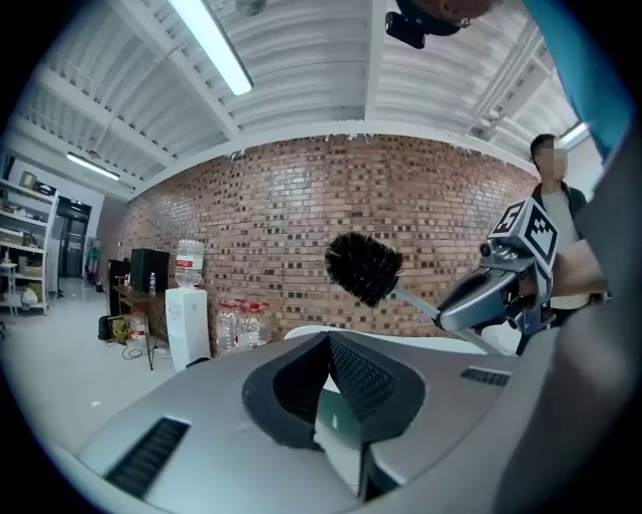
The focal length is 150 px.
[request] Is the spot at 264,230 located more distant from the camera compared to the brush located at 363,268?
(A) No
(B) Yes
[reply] (B) Yes
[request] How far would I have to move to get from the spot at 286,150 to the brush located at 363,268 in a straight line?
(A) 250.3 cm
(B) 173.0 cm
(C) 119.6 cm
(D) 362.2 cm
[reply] (B) 173.0 cm
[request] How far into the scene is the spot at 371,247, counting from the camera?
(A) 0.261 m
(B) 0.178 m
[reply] (B) 0.178 m
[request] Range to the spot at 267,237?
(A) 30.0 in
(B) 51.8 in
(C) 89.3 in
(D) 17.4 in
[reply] (B) 51.8 in
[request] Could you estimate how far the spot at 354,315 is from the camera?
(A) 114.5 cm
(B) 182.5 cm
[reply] (A) 114.5 cm
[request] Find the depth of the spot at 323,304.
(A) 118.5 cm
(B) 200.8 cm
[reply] (A) 118.5 cm
